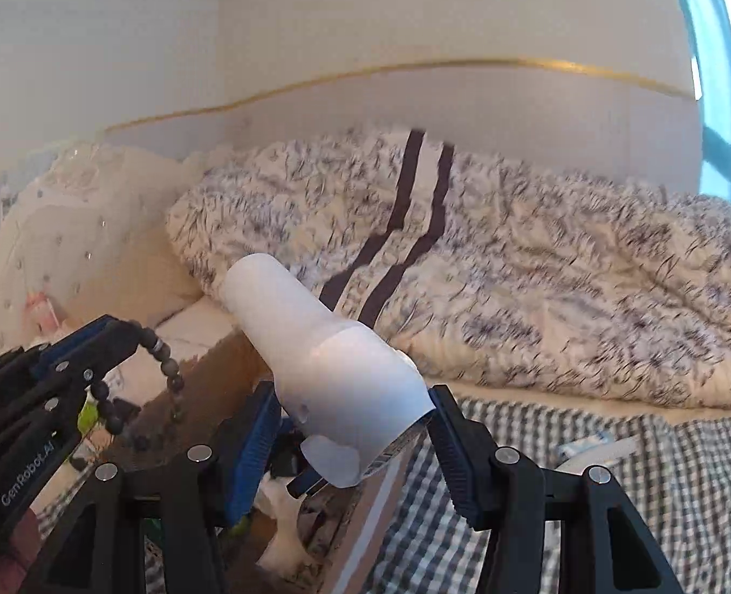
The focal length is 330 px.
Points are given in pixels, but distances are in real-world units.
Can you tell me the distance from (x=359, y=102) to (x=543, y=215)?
2.836ft

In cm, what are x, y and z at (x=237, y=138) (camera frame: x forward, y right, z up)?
(147.3, -64.3, 81.3)

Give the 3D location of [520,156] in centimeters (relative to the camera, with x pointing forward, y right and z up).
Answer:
(98.1, 53.2, 48.2)

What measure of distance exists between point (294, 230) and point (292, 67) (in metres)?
0.950

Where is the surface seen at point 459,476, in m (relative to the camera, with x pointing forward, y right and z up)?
(0.075, 0.025, -0.046)

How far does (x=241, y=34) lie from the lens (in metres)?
1.186

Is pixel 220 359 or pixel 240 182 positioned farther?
pixel 240 182

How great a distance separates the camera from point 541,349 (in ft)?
1.381

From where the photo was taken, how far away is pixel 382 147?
2.531ft

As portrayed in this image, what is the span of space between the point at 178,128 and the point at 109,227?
600mm

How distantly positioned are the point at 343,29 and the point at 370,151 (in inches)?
29.84

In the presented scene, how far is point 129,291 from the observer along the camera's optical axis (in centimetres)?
71.5

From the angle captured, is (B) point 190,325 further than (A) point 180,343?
Yes

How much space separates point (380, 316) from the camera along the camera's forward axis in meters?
0.550

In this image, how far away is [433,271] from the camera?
0.627 m

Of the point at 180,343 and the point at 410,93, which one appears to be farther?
the point at 410,93

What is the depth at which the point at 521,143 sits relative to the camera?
0.957 meters

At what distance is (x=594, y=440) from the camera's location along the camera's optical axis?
1.016ft

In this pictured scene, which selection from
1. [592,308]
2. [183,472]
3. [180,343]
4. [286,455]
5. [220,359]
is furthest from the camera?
[180,343]

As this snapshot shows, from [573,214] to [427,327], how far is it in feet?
1.457

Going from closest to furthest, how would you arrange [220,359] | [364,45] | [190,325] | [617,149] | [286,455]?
1. [286,455]
2. [220,359]
3. [190,325]
4. [617,149]
5. [364,45]

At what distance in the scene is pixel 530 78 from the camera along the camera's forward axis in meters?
0.834

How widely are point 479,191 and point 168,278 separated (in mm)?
838
